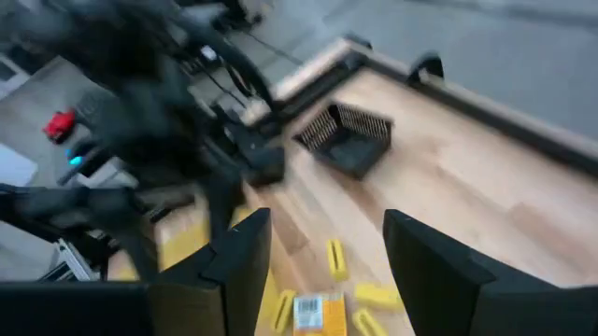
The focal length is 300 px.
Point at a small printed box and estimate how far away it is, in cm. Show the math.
Position in the image: (319, 308)
Edges: (293, 314), (345, 314)
Span in pixels = 345 - 293 = 52 px
Actual span ≈ 6.9 cm
Depth = focal length · actual span / span in pixels = 300 · 6.9 / 52 = 39.8 cm
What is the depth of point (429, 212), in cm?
41.5
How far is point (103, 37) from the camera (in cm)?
19.6
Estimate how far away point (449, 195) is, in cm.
41.7
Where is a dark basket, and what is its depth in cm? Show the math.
Position in the image: (346, 136)
Edges: (329, 165), (358, 109)
Span in pixels = √((358 - 329)² + (165 - 109)²) = 63 px
Actual span ≈ 11.4 cm
Depth = focal length · actual span / span in pixels = 300 · 11.4 / 63 = 54.3 cm
